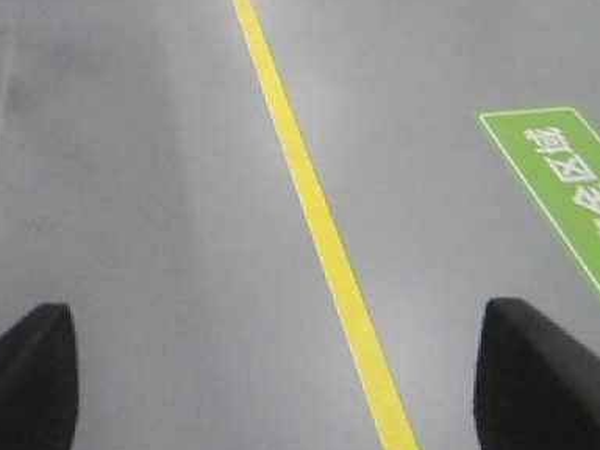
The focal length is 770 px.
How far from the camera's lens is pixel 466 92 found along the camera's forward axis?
6.560 feet

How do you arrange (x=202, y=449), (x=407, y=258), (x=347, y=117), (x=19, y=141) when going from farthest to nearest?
(x=347, y=117)
(x=19, y=141)
(x=407, y=258)
(x=202, y=449)

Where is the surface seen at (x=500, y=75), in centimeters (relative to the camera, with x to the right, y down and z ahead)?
(54.4, -40.5, 208.1)

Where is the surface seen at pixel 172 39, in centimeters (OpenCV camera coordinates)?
(-35.2, -51.1, 209.0)

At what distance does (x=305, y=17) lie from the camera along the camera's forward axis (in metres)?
2.237

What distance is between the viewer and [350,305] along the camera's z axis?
4.709 feet

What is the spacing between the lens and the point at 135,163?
1.689 meters

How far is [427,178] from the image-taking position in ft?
5.675

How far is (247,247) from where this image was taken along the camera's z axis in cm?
152.5

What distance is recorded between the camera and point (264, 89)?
1941mm

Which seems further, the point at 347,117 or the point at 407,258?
the point at 347,117

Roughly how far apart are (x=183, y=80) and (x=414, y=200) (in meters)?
0.688

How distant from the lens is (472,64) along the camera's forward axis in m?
2.113

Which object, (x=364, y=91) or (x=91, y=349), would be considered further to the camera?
(x=364, y=91)

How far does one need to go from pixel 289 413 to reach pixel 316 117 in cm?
82.8

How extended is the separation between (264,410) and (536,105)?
1.153 metres

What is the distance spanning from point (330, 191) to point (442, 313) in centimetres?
38.2

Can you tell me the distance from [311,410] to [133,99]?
0.952 meters

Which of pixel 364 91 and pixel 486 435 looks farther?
pixel 364 91

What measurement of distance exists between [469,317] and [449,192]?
0.353m

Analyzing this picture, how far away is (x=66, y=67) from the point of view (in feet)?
6.402

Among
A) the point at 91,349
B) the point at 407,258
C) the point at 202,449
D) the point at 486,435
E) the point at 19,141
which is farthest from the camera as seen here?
the point at 19,141

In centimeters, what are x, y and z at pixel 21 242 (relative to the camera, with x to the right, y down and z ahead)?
(-53.8, 3.4, 149.1)
